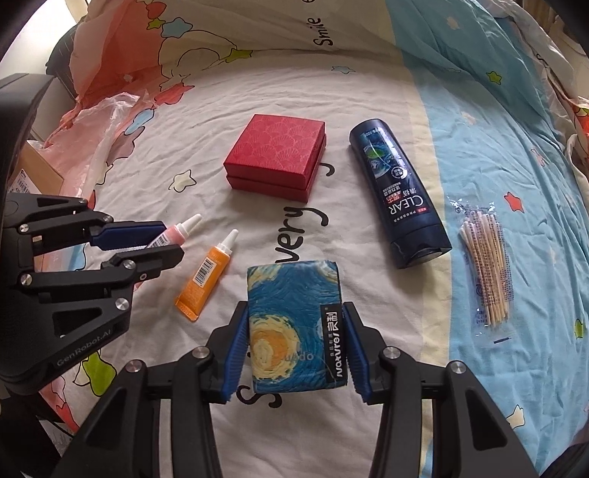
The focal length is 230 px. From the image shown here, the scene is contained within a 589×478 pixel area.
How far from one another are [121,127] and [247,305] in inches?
15.88

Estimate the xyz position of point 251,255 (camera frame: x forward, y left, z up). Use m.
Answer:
(0.174, 0.032, -0.012)

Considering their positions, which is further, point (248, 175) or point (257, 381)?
point (248, 175)

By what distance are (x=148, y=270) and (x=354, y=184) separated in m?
0.17

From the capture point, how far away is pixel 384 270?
0.16 m

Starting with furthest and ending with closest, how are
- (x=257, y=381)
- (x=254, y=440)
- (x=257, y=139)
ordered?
(x=257, y=139), (x=254, y=440), (x=257, y=381)

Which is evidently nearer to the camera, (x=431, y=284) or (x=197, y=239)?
(x=431, y=284)

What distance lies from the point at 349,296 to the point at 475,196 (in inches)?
6.65

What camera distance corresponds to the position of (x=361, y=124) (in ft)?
0.62

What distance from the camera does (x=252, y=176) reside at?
178 millimetres

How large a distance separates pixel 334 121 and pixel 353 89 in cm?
8.4

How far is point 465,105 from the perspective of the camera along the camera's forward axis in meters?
0.24

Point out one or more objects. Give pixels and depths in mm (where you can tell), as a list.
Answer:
- red box (277, 155): 170 mm
- shampoo bottle (399, 191): 157 mm
- orange tube (207, 274): 160 mm
- tissue pack (294, 331): 96 mm
- carton (36, 175)
- cotton swab bag (486, 270): 145 mm

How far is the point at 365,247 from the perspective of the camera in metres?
0.17

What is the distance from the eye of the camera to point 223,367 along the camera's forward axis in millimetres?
68

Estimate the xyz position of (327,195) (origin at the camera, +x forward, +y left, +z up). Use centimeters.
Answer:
(19.0, -2.8, 3.7)

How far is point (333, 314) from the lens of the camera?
9.9 cm

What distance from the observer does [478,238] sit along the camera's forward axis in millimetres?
155
